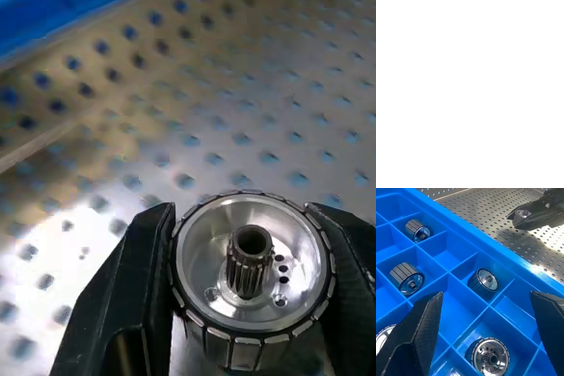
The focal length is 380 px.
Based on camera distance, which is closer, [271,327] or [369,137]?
[271,327]

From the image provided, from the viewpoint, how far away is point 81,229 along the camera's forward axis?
0.14 m

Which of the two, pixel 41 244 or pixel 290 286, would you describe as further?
pixel 41 244

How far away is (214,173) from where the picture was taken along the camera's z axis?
0.15 meters

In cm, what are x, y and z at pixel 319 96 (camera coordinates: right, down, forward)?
(5.8, -4.0, 16.5)

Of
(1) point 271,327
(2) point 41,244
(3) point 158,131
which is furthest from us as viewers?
(3) point 158,131

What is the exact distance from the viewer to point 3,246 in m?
0.14

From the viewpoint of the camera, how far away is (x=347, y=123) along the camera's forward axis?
0.15 m

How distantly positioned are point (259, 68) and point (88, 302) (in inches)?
5.87

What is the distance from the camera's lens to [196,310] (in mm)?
75

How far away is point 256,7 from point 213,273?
7.15 inches

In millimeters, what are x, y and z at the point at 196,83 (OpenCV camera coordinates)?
(4, -50, 181)

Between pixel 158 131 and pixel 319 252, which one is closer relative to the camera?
pixel 319 252

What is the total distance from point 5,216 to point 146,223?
88 mm

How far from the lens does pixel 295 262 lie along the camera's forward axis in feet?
0.27

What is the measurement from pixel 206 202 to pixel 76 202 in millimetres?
74

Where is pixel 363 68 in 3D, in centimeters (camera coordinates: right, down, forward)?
(8.1, -5.5, 17.2)

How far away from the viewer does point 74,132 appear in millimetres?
172

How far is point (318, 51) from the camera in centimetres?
18.5

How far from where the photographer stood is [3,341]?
0.385ft

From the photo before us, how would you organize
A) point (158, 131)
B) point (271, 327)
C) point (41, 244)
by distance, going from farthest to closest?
point (158, 131), point (41, 244), point (271, 327)

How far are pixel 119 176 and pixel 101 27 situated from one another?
69 mm

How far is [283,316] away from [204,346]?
2.0 centimetres
